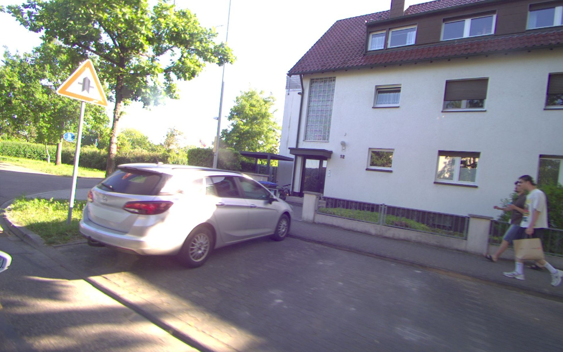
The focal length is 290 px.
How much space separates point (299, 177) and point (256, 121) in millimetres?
21142

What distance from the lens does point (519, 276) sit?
17.3ft

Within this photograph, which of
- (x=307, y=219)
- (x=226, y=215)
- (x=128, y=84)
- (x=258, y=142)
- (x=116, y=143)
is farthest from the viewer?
(x=258, y=142)

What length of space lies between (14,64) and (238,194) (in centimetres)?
2577

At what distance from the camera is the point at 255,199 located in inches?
226

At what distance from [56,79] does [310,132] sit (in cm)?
1987

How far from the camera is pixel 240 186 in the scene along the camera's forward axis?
17.7 feet

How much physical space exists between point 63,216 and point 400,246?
770 cm

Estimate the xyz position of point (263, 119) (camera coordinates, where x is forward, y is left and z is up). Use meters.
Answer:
(33.58, 2.24, 7.14)

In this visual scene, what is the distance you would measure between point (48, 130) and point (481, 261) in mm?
32480

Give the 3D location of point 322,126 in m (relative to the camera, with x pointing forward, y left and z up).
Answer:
(15.78, -2.17, 2.99)

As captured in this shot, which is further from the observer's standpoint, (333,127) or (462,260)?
(333,127)

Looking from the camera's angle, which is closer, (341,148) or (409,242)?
(409,242)

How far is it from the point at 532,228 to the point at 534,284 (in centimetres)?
95

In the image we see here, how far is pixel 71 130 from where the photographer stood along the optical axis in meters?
21.1

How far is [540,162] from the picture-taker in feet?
33.9

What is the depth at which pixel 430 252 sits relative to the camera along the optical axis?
22.1 feet

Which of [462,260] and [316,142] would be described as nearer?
[462,260]

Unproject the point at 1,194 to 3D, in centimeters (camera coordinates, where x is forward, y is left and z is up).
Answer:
(874, 850, -32)

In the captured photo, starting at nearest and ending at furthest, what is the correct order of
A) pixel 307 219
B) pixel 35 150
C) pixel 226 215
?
pixel 226 215, pixel 307 219, pixel 35 150

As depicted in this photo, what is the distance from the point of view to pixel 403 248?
6945 millimetres

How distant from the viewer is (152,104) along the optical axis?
8.13 m

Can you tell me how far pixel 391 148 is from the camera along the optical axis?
12713 mm
